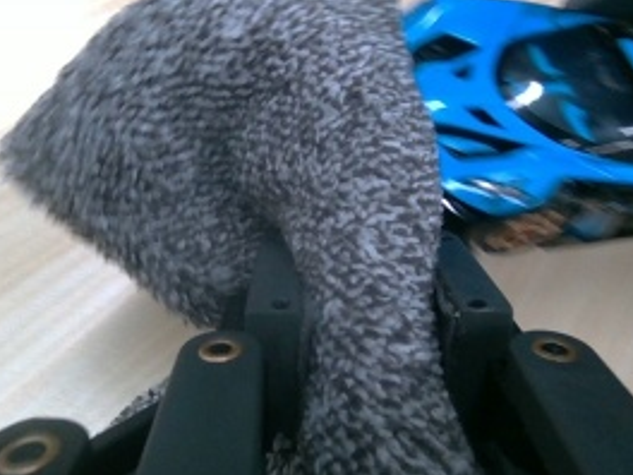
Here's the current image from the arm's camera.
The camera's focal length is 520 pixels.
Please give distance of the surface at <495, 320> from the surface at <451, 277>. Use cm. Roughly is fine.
1 centimeter
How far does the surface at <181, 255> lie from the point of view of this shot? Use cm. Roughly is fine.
10 centimeters
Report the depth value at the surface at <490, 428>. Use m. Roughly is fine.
0.07 meters
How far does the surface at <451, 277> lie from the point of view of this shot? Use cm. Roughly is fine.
8 centimeters
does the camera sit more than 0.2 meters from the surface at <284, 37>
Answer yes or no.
no
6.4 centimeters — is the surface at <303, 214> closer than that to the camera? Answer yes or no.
no
